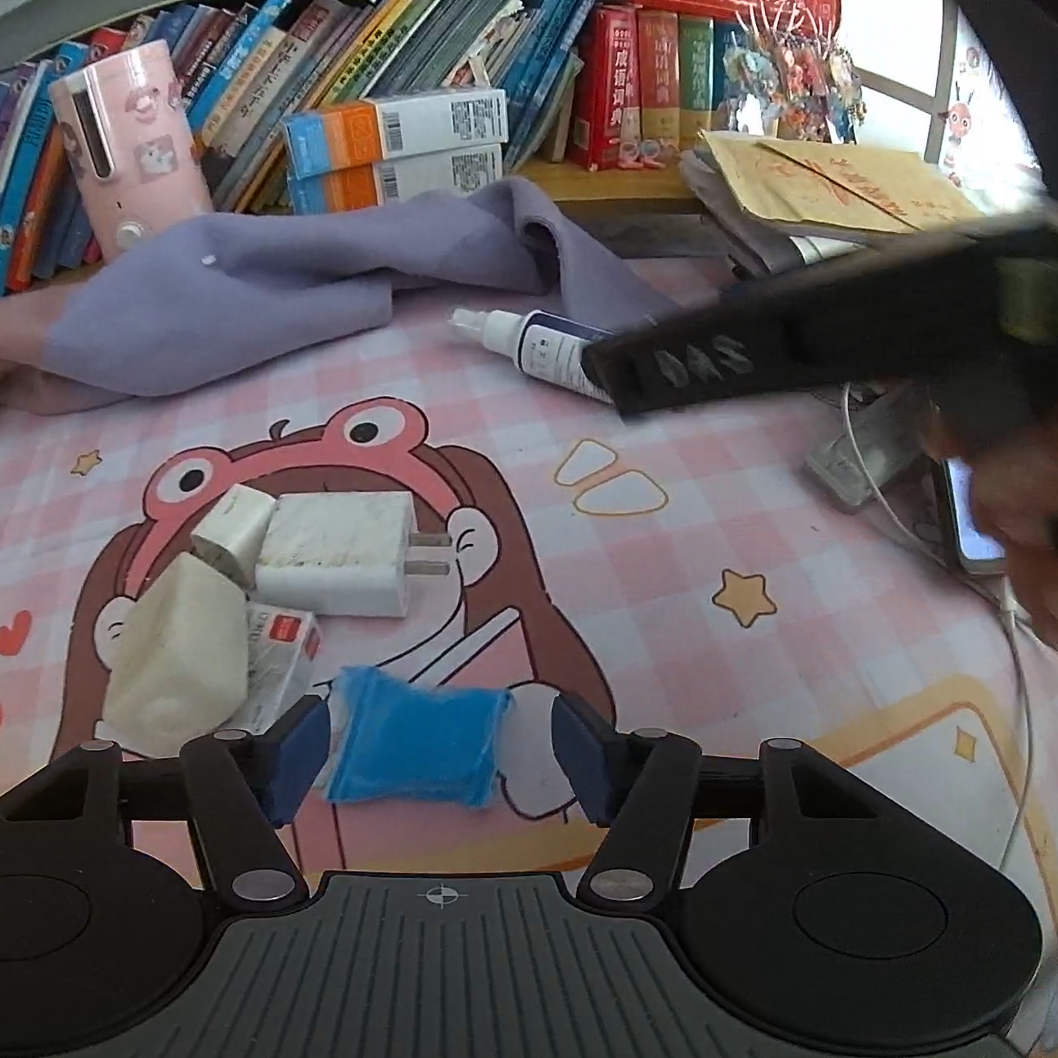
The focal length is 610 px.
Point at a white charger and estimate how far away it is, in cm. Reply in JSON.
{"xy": [336, 556], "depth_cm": 20.5}
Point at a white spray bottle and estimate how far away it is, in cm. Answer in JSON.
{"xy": [542, 343], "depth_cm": 27.6}
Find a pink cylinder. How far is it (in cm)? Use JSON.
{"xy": [132, 141], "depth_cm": 27.0}
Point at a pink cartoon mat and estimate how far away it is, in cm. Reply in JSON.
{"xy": [688, 527], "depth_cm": 23.2}
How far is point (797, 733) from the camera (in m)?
0.176
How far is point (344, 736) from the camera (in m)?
0.187
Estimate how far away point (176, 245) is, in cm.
28.3
